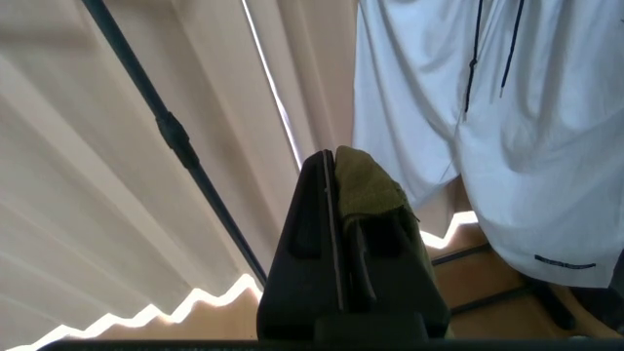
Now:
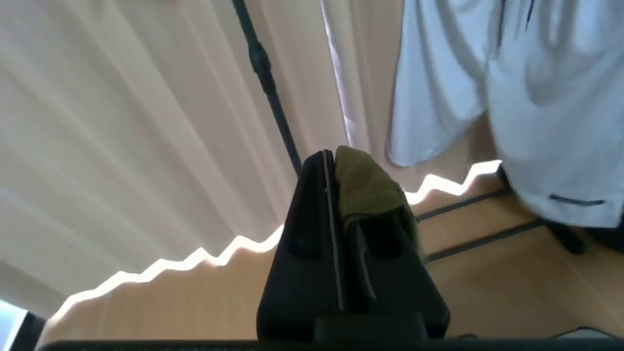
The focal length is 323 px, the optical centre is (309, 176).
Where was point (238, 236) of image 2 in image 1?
[196, 288]
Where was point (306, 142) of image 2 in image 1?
[264, 196]
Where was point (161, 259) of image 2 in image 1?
[108, 314]
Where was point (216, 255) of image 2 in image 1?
[169, 314]
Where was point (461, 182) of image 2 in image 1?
[442, 236]
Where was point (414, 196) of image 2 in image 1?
hidden
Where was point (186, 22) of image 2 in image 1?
[102, 75]
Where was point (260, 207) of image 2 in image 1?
[217, 261]
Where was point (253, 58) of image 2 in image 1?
[163, 131]
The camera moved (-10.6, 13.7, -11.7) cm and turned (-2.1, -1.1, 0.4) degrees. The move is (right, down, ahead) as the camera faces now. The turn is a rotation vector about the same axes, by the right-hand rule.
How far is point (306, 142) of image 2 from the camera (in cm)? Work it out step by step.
In image 1: (264, 196)
Lens distortion: small
Corrected for the turn = (264, 196) rotated by (2.1, 1.1, -0.4) degrees = (270, 184)
Shift in y = 184 − 142 = 42 px
Pixels from centre = 184 − 176 = 8 px
Depth = (focal length × move down − pixels from centre × move ahead) / shift = (323 × 13.7 − 8 × (-11.7)) / 42 = (4425.1 − (-93.6)) / 42 = 4518.7 / 42 = 107.6 cm
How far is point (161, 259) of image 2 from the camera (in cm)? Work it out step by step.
In image 1: (108, 314)
Lens distortion: small
Corrected for the turn = (108, 314) rotated by (2.1, 1.1, -0.4) degrees = (120, 300)
Shift in x = 120 − 161 = -41 px
Pixels from centre = 120 − 309 = -189 px
Depth = (focal length × move right − pixels from centre × move ahead) / shift = (323 × (-10.6) − (-189) × (-11.7)) / (-41) = (-3423.8 − 2211.3) / (-41) = -5635.1 / (-41) = 137.4 cm
